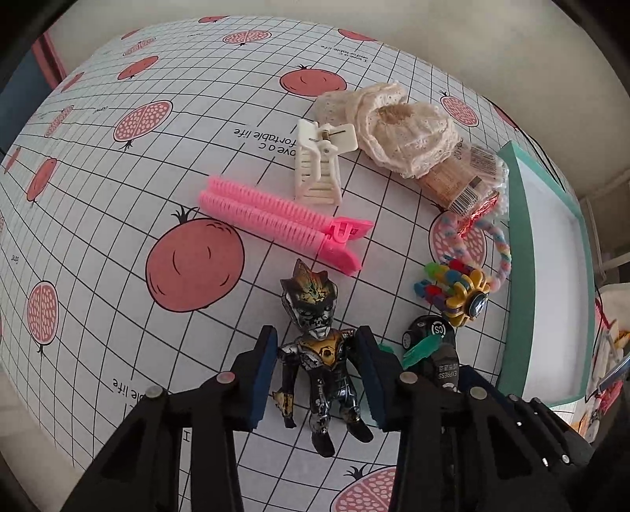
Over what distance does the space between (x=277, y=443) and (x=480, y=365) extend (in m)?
0.171

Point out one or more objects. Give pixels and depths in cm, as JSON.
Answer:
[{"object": "gridded pomegranate-print cloth", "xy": [117, 244], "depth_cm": 12.1}]

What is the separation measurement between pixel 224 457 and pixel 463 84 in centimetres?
50.1

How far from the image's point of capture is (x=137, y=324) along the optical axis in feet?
0.377

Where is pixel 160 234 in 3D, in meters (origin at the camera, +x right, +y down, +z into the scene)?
(-0.102, -0.020, 0.134)

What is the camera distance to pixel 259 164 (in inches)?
6.78

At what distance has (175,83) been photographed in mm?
165

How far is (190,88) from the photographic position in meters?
0.170

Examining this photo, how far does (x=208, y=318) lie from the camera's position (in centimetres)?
13.3

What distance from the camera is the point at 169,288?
0.129 meters

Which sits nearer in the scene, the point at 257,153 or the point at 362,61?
the point at 257,153

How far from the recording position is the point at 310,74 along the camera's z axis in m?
0.225

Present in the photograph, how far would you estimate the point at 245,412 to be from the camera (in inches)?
2.37

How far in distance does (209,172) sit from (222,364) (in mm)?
132

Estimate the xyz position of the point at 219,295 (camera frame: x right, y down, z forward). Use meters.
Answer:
(-0.059, 0.019, 0.138)
